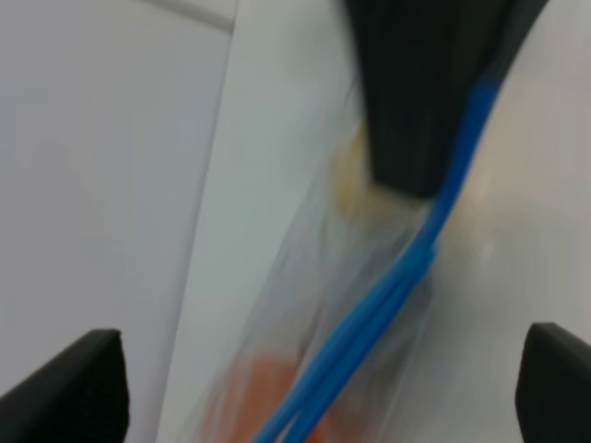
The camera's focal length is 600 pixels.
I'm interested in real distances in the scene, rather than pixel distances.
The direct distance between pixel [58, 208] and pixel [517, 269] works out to 35.9 centimeters.
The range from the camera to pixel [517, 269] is 26.9 centimeters.
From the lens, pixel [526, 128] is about 27.3 centimeters away.
